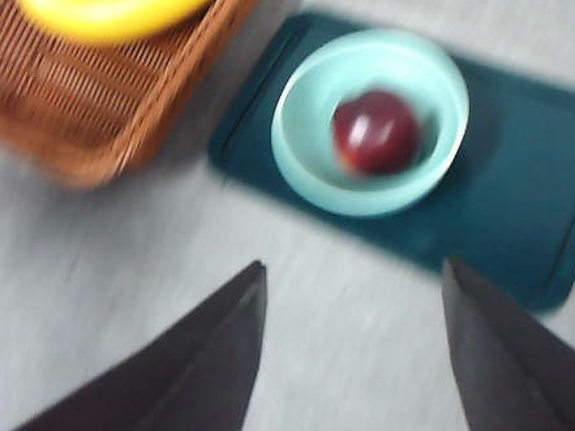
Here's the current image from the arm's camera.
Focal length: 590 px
Q: How far is it from the fingertips to the teal bowl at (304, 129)? Measure in mm. Just the number.
A: 271
Q: How far forward of the tool tip is the tray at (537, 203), along the tool axis? Measure in mm. Just the number.
A: 234
Q: Camera-to-wicker basket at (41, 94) range? Measure in mm. Just the number.
A: 476
